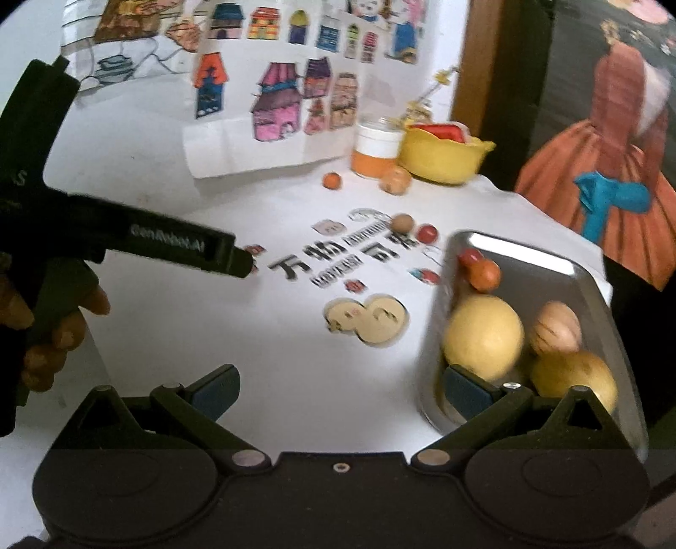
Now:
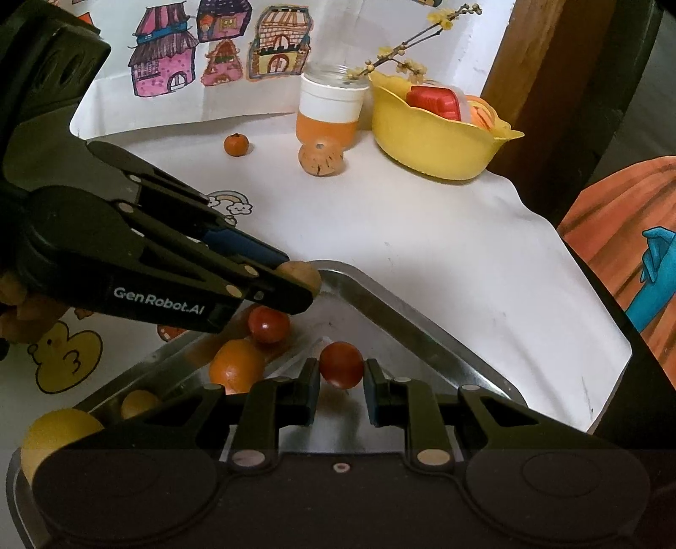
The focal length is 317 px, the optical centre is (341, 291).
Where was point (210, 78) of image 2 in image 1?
[309, 128]
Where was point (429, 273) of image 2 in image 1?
[495, 231]
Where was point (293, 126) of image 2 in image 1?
[348, 166]
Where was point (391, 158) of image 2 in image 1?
[419, 177]
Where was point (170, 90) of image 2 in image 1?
[281, 136]
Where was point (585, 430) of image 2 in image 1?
[603, 280]
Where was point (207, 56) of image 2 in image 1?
[309, 110]
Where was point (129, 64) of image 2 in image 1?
[251, 110]
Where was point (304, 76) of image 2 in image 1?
[362, 125]
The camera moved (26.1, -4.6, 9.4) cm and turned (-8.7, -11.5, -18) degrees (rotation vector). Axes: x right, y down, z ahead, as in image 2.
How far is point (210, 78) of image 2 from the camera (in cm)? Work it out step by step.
In image 1: (309, 128)
Lens distortion: too large to triangulate
Depth ≈ 27.1 cm
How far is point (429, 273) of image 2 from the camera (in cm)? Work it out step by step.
In image 1: (495, 231)
Lens distortion: too large to triangulate
Depth ≈ 26.7 cm
